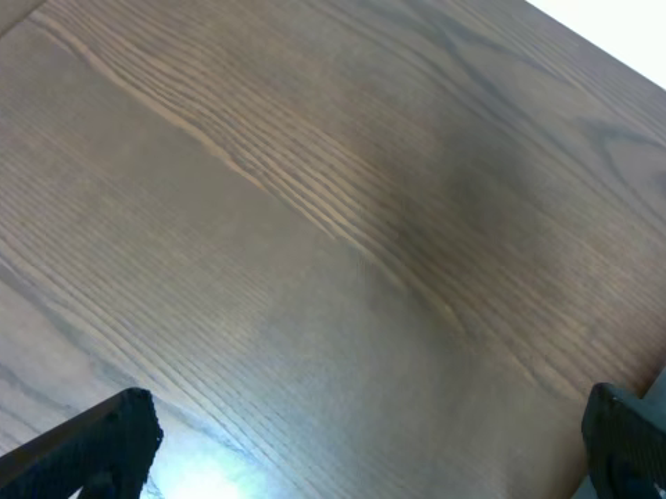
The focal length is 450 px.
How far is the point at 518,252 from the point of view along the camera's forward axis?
410mm

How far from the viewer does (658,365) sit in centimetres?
38.6

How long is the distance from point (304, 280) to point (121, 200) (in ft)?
0.585

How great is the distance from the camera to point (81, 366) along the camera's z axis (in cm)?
37.1

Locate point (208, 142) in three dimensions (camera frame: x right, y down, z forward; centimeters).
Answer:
(-11.5, -10.0, 42.8)

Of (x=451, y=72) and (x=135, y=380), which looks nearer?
(x=135, y=380)

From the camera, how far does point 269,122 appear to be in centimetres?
43.6

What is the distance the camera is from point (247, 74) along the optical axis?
449 millimetres

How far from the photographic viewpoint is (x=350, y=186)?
421 millimetres

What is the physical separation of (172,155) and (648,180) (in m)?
0.467

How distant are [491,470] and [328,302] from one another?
0.193 meters

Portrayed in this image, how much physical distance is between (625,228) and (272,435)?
1.241 feet

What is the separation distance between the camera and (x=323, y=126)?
436 mm

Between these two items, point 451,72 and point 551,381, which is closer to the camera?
point 551,381

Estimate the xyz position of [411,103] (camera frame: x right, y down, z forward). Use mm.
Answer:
(79, -147, 447)

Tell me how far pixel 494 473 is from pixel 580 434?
83 mm

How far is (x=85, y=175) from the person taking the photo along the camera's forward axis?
41.5 cm

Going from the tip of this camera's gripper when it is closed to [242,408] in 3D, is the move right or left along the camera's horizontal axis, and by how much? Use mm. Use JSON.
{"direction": "left", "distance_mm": 77}

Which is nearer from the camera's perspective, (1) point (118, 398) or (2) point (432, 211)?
(1) point (118, 398)

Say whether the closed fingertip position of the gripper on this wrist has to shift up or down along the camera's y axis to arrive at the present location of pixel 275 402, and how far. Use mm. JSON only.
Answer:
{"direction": "down", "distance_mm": 91}

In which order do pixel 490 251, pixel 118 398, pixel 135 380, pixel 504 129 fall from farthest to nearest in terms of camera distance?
pixel 504 129 → pixel 490 251 → pixel 135 380 → pixel 118 398

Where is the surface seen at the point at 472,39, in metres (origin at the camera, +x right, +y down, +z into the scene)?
(0.149, -0.224, 0.471)

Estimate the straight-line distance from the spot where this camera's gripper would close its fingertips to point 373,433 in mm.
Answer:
294

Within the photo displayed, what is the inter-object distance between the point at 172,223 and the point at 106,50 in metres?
0.195

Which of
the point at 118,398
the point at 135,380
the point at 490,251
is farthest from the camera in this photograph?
the point at 490,251

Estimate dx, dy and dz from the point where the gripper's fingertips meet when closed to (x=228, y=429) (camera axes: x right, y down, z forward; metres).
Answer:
(-0.088, 0.109, 0.267)

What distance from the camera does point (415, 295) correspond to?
0.395 m
